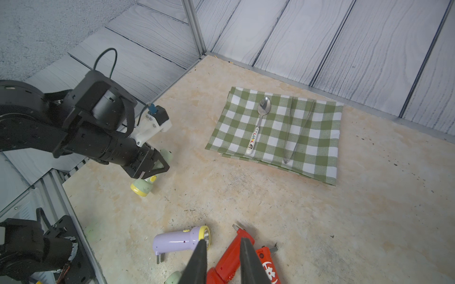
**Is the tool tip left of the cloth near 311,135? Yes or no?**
yes

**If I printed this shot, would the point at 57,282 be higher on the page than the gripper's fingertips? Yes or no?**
No.

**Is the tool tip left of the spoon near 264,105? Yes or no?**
yes

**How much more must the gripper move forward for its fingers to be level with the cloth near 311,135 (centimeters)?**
About 31.5 cm along the axis.

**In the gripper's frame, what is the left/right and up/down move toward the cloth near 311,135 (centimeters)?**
It's 21.7 cm right and 5.8 cm down.

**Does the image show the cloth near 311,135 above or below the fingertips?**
The cloth near 311,135 appears above the fingertips in the image.

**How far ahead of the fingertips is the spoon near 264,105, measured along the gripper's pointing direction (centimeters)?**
Approx. 39.6 cm.

